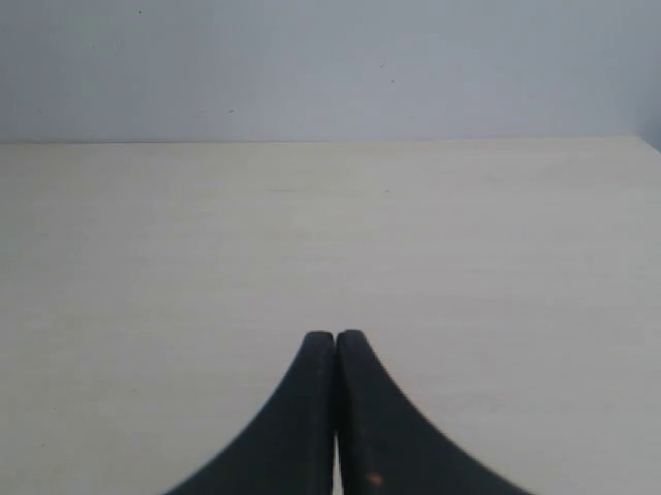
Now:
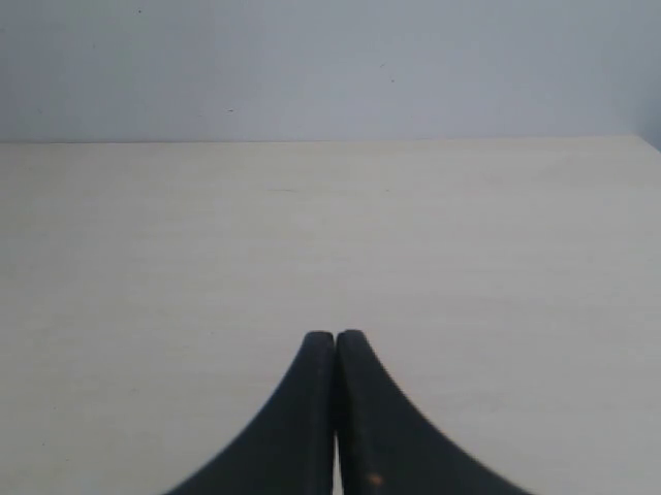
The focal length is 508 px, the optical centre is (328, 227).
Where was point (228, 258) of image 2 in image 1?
[227, 258]
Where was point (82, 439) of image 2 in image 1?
[79, 440]
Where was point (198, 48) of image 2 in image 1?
[198, 49]
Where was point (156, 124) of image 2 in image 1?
[155, 124]
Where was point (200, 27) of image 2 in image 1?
[200, 27]
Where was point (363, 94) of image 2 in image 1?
[362, 94]
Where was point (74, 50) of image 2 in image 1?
[74, 50]
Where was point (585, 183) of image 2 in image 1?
[584, 183]
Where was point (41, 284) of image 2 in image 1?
[39, 284]
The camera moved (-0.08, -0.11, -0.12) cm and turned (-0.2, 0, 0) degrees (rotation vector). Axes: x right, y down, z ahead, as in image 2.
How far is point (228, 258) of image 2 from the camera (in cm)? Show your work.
Match in image 1: (227, 258)
Lens distortion: small
Without the rotation = (227, 258) rotated by (0.2, 0, 0) degrees = (227, 256)
Disparity in y = 256 − 258 = -2 px, too small to triangulate
Estimated depth ≈ 44.7 cm
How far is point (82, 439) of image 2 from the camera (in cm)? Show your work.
Match in image 1: (79, 440)
Lens distortion: small
Without the rotation = (79, 440) rotated by (0.2, 0, 0) degrees = (79, 438)
Disparity in x = 79 − 82 = -3 px, too small to triangulate
Estimated depth ≈ 29.9 cm
